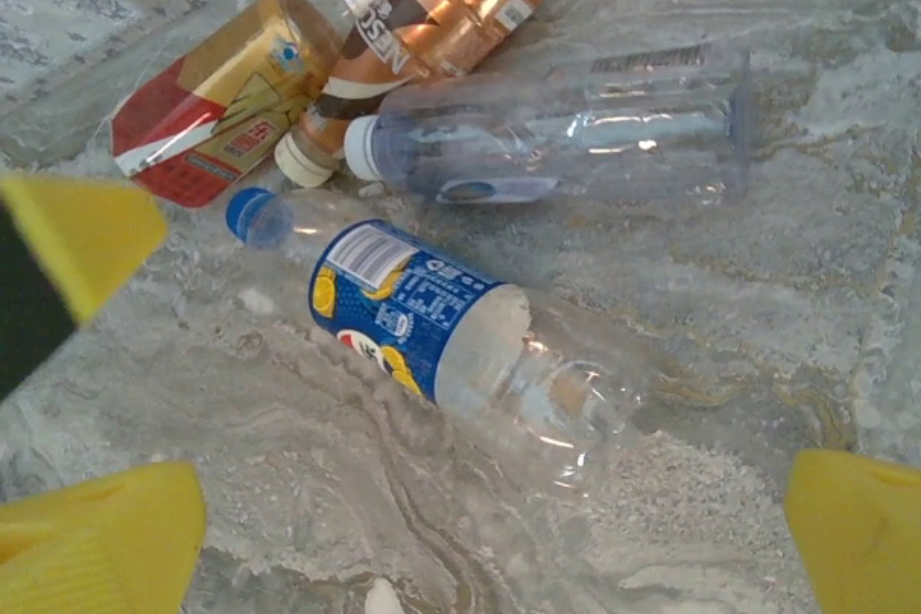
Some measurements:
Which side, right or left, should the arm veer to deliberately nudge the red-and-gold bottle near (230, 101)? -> left
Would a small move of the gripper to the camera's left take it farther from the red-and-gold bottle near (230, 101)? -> no
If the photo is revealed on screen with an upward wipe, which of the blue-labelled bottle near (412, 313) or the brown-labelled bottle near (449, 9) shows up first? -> the blue-labelled bottle
